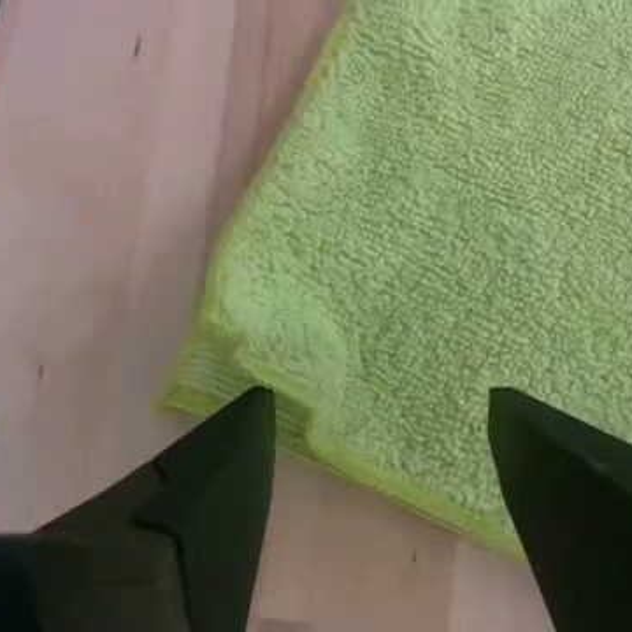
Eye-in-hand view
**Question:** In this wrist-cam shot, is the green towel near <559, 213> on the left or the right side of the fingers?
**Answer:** Right

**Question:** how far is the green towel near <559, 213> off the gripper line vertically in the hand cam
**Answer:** 2.8 centimeters up

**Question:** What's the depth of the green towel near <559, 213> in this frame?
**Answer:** About 14.6 centimeters

